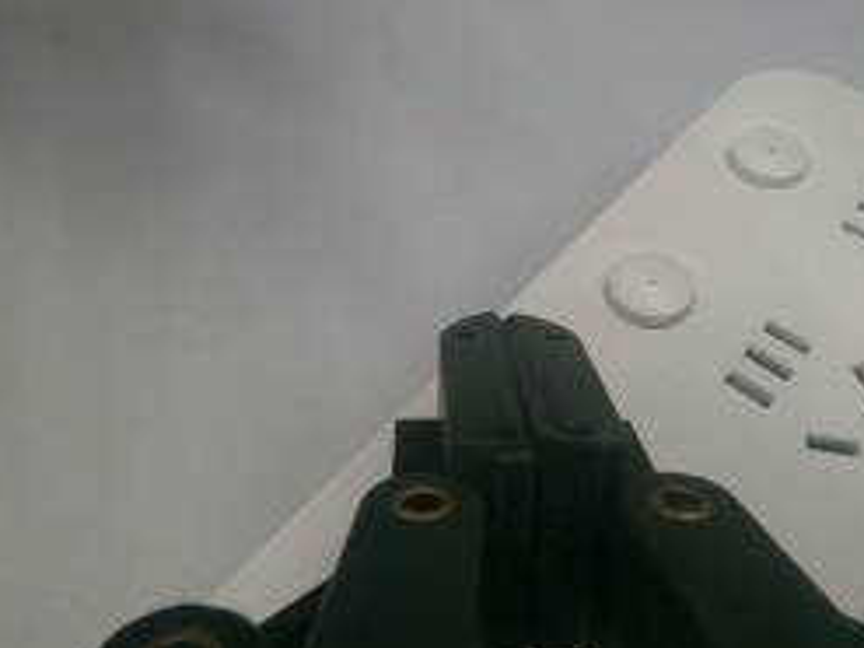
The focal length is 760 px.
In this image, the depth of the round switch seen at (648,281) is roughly 5.2 in.
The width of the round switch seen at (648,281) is 0.6 in.
